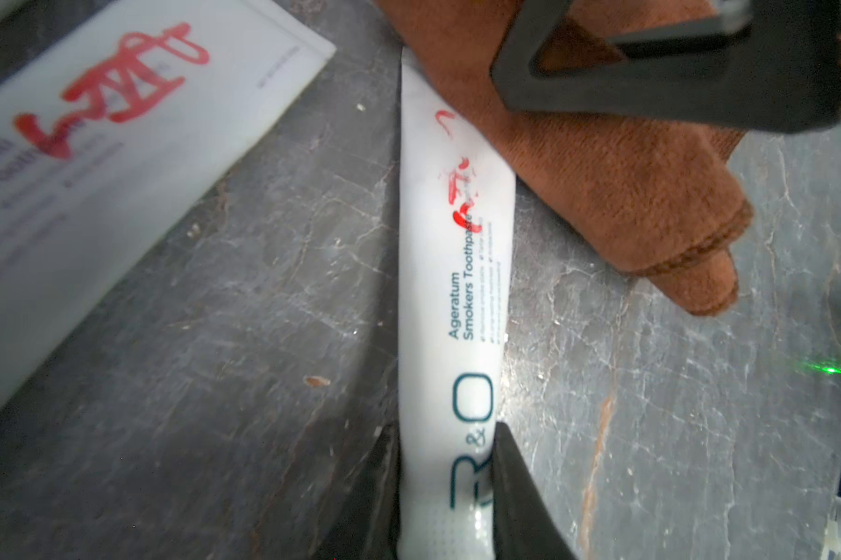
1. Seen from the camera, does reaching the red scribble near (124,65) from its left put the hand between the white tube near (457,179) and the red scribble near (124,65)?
no
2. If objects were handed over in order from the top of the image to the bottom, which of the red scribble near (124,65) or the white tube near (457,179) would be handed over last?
the white tube
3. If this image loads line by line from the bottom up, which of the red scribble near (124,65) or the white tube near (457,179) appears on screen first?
the white tube
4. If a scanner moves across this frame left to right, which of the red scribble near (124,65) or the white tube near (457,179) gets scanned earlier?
the red scribble
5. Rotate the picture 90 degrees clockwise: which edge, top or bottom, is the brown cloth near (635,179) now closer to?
bottom
